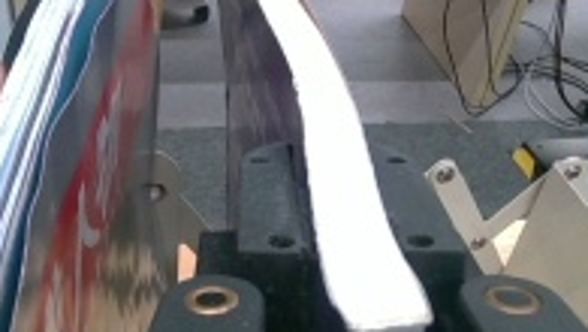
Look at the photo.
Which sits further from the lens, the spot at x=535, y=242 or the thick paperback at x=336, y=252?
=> The spot at x=535, y=242, it's more distant.
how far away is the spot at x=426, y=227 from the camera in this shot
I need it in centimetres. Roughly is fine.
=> It's 8 cm away.
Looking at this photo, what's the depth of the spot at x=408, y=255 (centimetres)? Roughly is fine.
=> The spot at x=408, y=255 sits about 8 cm away.
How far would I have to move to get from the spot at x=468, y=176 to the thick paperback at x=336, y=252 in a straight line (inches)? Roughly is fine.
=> Roughly 62 in.
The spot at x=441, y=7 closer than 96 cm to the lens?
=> no
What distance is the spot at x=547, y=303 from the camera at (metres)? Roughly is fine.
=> The spot at x=547, y=303 sits about 0.07 m away.
